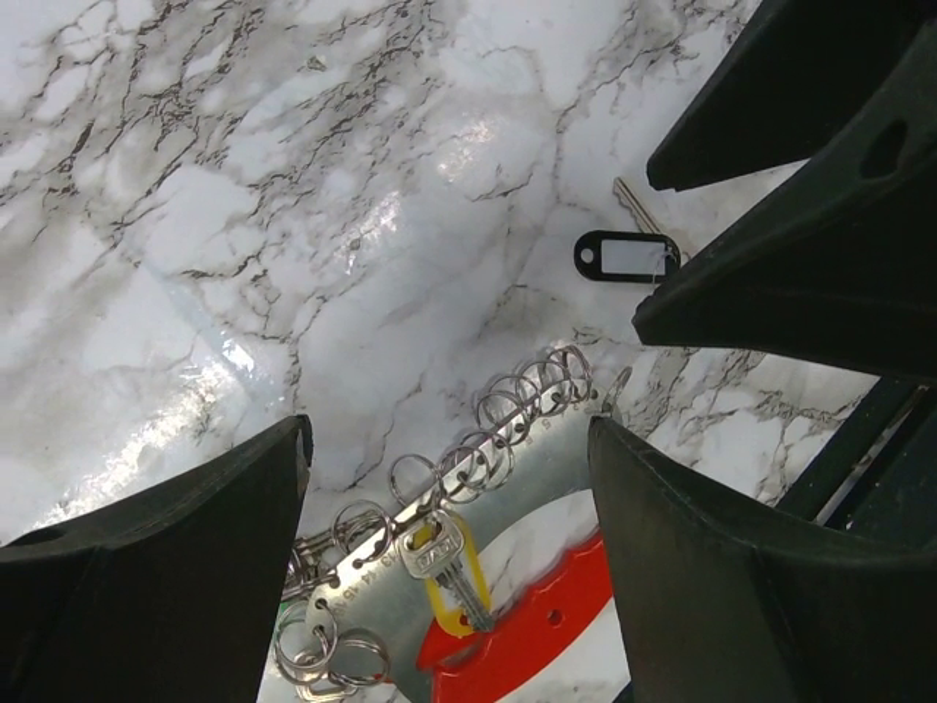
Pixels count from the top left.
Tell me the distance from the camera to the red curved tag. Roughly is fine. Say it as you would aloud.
twenty-three centimetres
